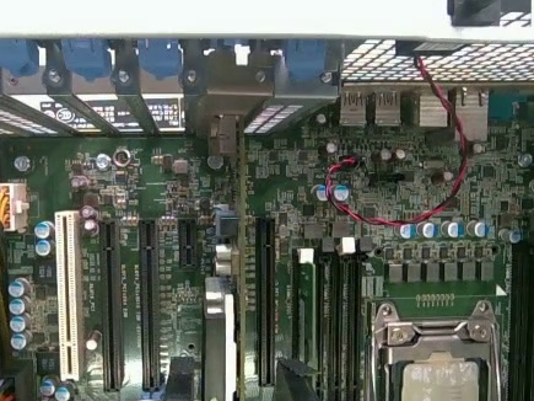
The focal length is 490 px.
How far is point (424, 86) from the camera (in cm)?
22.5
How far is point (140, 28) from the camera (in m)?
0.102
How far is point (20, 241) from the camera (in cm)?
25.1
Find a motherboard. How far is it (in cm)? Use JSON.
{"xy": [146, 230], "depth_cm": 25.2}
